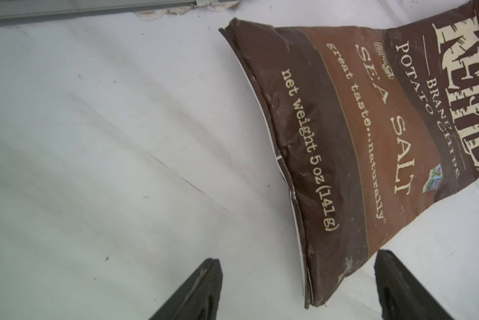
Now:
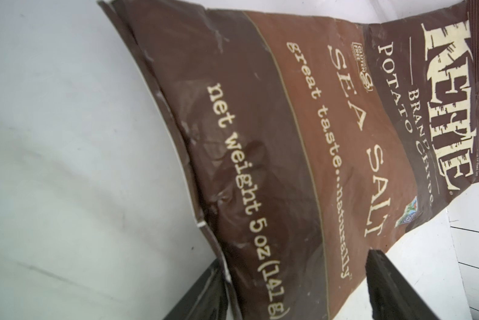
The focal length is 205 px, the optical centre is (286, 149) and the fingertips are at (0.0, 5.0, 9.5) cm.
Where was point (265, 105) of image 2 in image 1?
[318, 80]
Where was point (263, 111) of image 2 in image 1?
[317, 83]
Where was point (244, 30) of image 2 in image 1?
[300, 37]
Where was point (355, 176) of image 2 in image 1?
[382, 135]
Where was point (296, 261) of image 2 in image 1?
[342, 189]
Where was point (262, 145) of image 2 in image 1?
[316, 106]
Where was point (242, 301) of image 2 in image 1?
[304, 217]
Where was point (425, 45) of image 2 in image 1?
[438, 40]
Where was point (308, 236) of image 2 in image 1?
[350, 172]
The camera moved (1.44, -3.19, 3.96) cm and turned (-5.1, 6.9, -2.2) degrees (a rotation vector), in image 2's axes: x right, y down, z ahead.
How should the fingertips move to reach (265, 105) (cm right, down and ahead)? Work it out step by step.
In image 1: (318, 80)
Lens distortion: small, but non-square pixels can throw off triangulation
Estimated depth ≈ 7.7 cm
Right of the camera ≈ -0.8 cm
Down from the camera ≈ -1.5 cm
Offset = (right, down, depth) - fingertips = (-0.8, -1.5, 7.7) - (0.0, 5.0, 9.5) = (-0.8, -6.5, -1.8) cm
Is that point where the fingertips would close? no
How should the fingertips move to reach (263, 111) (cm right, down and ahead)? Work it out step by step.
In image 1: (317, 83)
Lens distortion: small, but non-square pixels can throw off triangulation
Estimated depth ≈ 7.7 cm
Right of the camera = (x - centre x) · depth / focal length = (263 - 286) · 7.7 / 205 = -0.9 cm
Down from the camera = (y - centre y) · depth / focal length = (111 - 149) · 7.7 / 205 = -1.4 cm
Offset = (right, down, depth) - fingertips = (-0.9, -1.4, 7.7) - (0.0, 5.0, 9.5) = (-0.9, -6.4, -1.8) cm
Is that point where the fingertips would close? no
